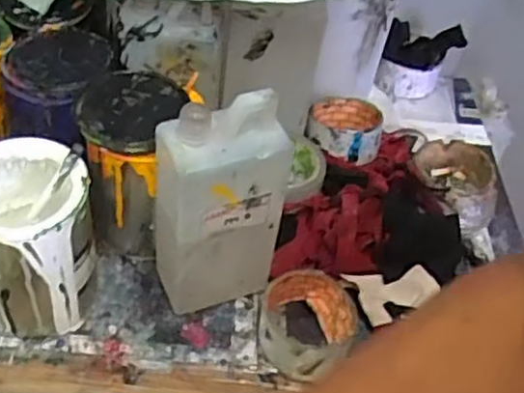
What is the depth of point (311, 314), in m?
0.578
